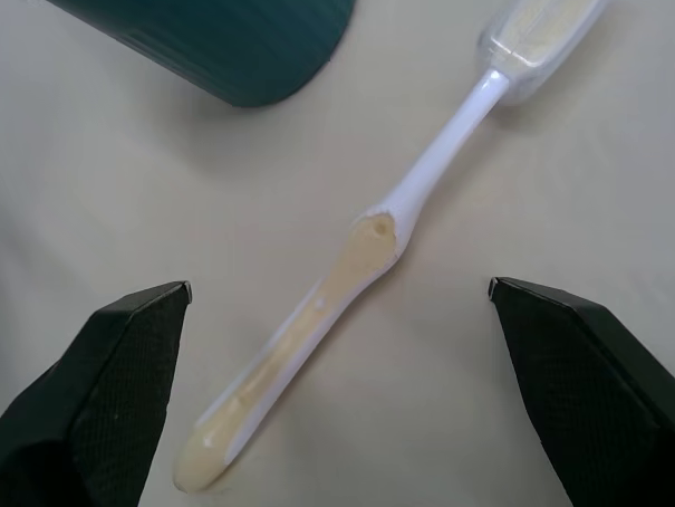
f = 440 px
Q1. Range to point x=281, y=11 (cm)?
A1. 12.6 centimetres

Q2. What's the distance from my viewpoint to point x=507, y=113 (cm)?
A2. 11.2 centimetres

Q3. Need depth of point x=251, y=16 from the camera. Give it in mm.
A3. 122 millimetres

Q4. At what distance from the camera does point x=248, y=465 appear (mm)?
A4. 123 millimetres

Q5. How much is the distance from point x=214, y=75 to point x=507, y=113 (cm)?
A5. 8.8 centimetres

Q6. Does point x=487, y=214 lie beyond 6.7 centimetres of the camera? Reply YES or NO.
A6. YES

